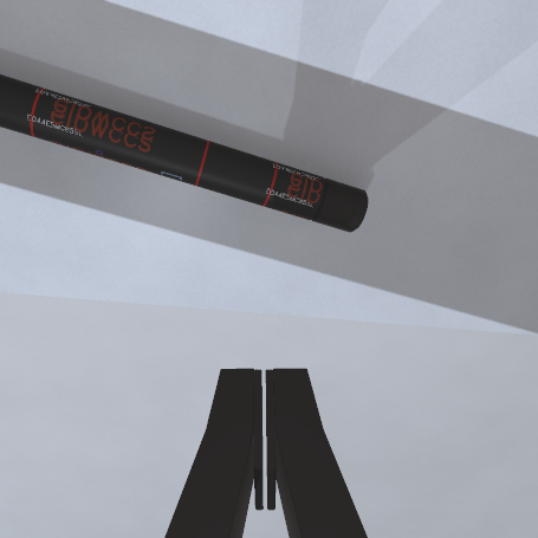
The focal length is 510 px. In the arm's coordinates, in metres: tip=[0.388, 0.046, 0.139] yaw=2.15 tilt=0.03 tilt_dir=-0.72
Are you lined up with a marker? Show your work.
Marker: pixel (121, 137)
Spot straight below the gripper: (266, 246)
Offset right in the image ≈ -0.036 m
Offset up in the image ≈ 0.042 m
Image right, in the arm's axes = (cos(yaw), sin(yaw)) = (cos(2.15), sin(2.15)) = (-0.547, 0.837)
Image up, in the arm's axes = (-sin(yaw), cos(yaw)) = (-0.837, -0.547)
Move = offset right × image right + offset up × image up = -0.036 × (-0.547, 0.837) + 0.042 × (-0.837, -0.547) = (-0.015, -0.053) m
Target = tip + move = (0.388, 0.046) + (-0.015, -0.053) = (0.373, -0.007) m
Length of the move = √((-0.015)² + (-0.053)²) = 0.055 m
Lined up (within 0.02 m)? 0.055 ≥ 0.02, so no
